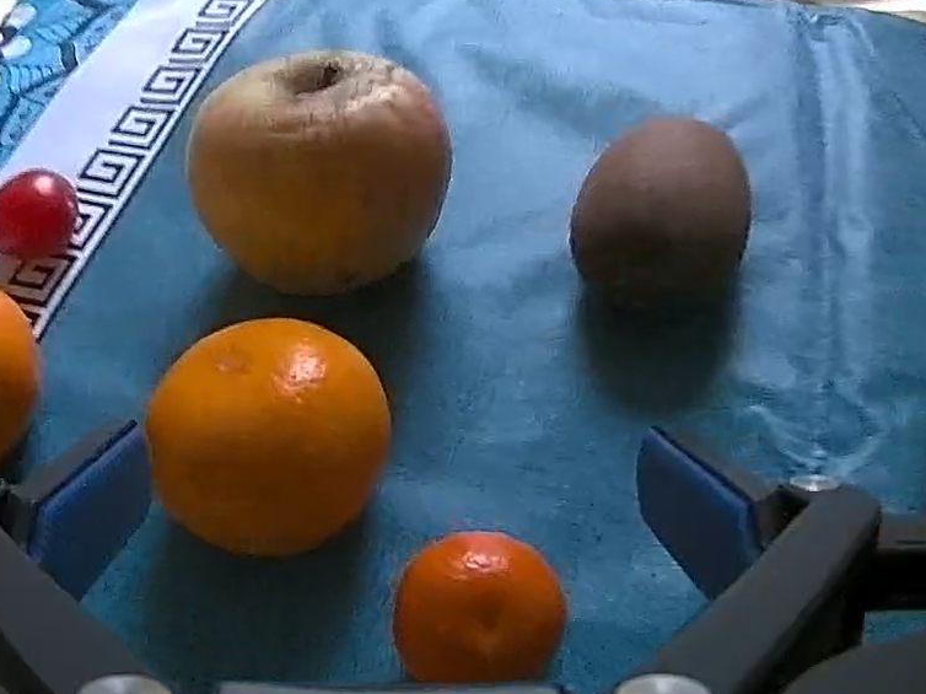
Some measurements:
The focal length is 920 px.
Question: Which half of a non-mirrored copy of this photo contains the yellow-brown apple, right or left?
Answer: left

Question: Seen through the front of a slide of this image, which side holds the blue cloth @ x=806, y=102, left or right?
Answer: right

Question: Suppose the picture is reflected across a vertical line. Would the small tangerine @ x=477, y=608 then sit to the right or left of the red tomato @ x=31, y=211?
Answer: left

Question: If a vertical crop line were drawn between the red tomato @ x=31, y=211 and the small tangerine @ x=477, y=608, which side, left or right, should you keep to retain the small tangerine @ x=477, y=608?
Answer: right

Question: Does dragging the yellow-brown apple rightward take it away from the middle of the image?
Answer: no

